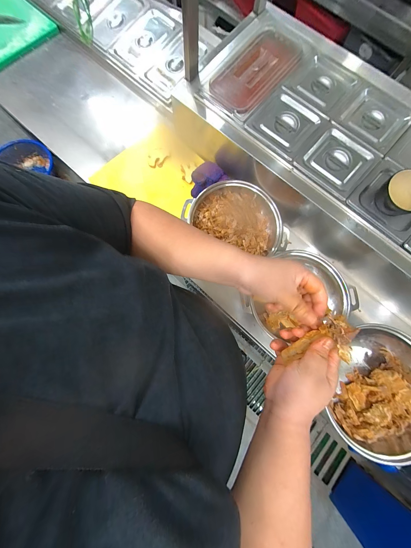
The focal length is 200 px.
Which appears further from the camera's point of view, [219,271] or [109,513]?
[219,271]

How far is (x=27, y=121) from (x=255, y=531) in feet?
4.22

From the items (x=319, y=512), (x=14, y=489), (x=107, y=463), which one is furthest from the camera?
(x=319, y=512)

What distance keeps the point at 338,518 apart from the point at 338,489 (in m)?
0.18

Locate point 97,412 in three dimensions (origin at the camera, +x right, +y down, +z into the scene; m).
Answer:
(-0.081, 0.104, 0.149)

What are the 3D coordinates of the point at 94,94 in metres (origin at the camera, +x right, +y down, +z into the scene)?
(-0.450, -0.725, 0.797)

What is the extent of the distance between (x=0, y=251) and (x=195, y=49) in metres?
0.77

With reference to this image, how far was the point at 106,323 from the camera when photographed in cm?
17.1

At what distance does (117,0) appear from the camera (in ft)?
2.68

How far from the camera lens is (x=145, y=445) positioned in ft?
0.53

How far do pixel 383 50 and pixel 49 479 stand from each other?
2163 mm

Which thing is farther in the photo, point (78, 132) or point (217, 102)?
point (78, 132)

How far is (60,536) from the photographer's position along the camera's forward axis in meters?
0.10

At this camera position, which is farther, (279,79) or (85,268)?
(279,79)

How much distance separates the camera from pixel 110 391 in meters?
0.16

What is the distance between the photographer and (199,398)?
9.15 inches

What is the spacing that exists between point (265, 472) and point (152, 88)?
1.15m

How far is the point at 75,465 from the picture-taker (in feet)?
0.40

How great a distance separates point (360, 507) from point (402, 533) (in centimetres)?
21.1

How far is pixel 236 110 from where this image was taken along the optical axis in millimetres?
571

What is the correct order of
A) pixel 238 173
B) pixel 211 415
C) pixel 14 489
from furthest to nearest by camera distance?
pixel 238 173, pixel 211 415, pixel 14 489

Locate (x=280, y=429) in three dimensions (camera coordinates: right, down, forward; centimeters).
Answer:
(9.3, 19.3, 24.4)

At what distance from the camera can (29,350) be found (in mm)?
131
